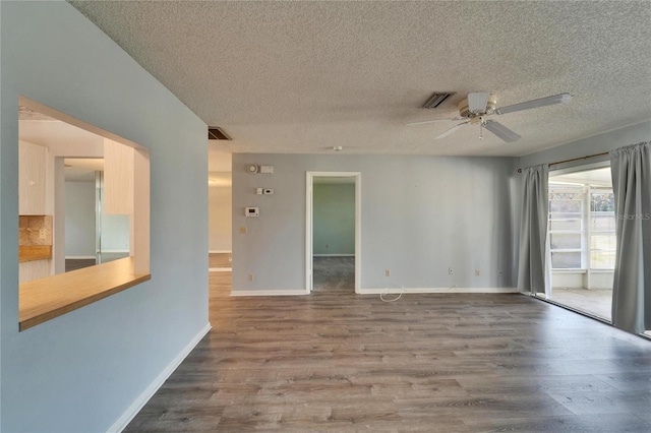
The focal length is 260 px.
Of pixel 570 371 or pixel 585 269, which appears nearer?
pixel 570 371

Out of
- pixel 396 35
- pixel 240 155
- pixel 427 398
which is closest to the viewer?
pixel 396 35

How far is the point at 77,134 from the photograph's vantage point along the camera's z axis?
290 cm

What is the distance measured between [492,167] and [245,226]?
4560 millimetres

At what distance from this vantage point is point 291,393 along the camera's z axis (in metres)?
2.00

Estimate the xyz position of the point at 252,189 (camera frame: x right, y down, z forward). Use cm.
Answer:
(-125, -46, 440)

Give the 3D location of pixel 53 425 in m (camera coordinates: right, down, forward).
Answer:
(-1.29, 0.99, 1.21)

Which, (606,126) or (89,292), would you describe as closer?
(89,292)

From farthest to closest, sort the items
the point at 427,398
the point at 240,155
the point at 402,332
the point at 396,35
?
the point at 240,155 → the point at 402,332 → the point at 427,398 → the point at 396,35

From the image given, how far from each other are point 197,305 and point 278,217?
199 cm

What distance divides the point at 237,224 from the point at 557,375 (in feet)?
14.2

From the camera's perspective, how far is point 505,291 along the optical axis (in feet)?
15.2

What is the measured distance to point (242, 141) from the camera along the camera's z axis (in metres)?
3.68

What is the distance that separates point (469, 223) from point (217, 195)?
7.45 m

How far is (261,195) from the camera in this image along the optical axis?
4418 mm

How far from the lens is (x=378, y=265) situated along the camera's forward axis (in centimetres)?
457

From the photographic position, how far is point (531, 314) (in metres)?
3.59

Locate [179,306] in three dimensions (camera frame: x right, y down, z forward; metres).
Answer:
(-1.37, 0.84, 2.39)

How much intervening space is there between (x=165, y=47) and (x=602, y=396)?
4.00 m

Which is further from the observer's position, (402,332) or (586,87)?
(402,332)

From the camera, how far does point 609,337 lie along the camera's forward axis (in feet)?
9.52

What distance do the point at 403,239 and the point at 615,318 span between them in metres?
2.71

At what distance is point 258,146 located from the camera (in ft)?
13.0
